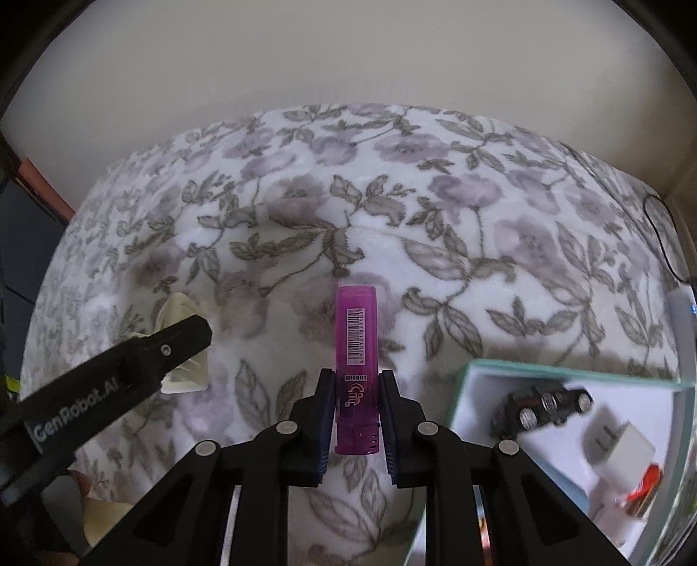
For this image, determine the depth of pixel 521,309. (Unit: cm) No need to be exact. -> approx. 17 centimetres
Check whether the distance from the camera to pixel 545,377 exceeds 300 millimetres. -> no
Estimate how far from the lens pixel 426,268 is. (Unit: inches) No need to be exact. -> approx. 7 inches
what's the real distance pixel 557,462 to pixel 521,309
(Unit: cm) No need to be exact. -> approx. 12 centimetres
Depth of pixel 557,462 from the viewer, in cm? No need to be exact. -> approx. 12 centimetres
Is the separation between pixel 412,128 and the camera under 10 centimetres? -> no
